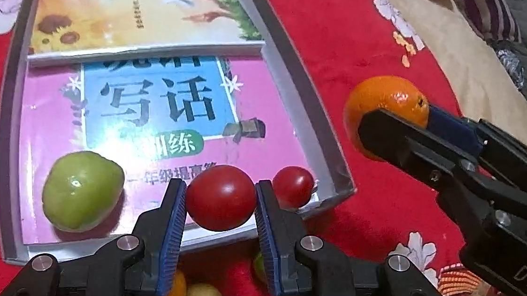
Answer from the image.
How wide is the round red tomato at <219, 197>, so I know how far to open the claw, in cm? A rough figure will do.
around 3 centimetres

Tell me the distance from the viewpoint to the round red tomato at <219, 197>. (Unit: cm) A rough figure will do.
around 10 centimetres

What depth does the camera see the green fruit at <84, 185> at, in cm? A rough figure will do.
around 13 centimetres

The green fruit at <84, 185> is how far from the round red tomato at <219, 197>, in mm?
around 74 millimetres

